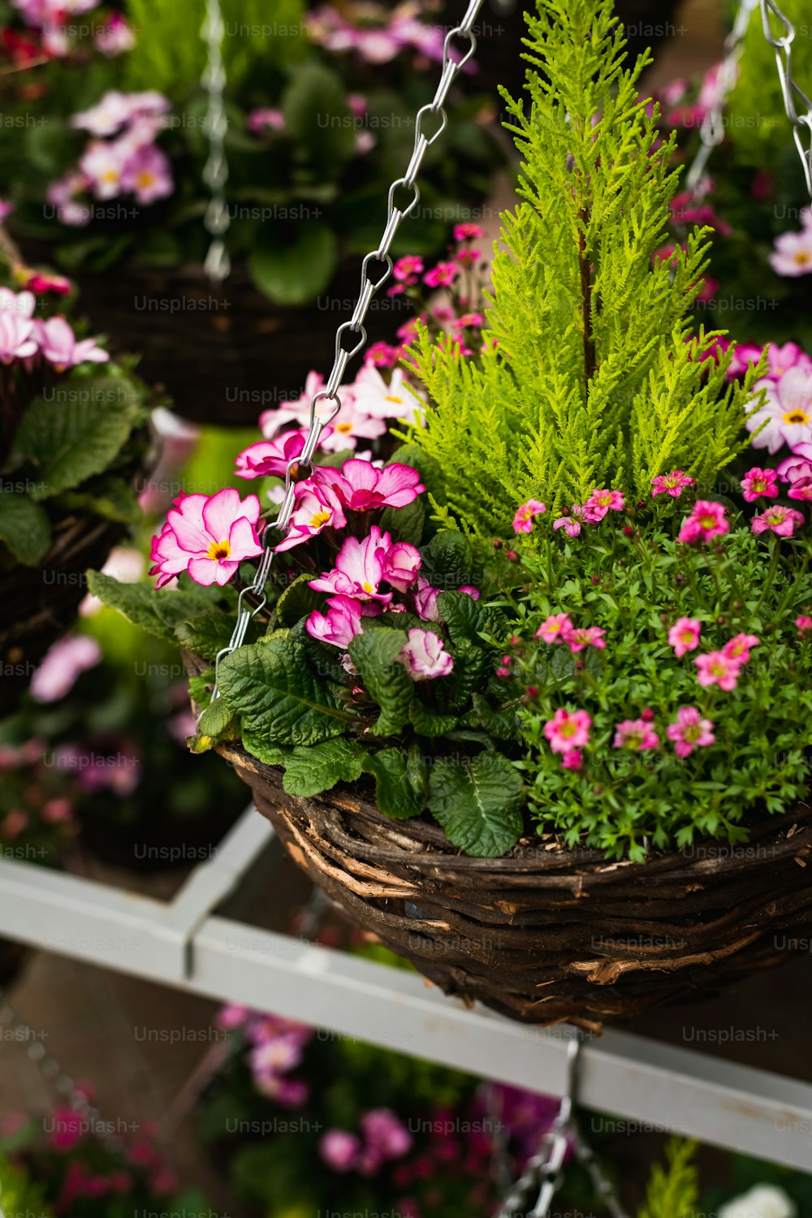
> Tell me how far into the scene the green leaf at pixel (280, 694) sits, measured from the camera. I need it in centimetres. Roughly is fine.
77 cm
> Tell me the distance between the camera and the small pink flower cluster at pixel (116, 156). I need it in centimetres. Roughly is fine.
122 cm
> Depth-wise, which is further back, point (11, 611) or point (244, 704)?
Point (11, 611)
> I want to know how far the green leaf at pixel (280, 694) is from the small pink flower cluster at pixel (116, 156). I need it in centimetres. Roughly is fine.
60 cm
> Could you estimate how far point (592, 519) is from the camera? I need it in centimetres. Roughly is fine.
79 cm
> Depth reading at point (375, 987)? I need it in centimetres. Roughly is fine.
98 cm
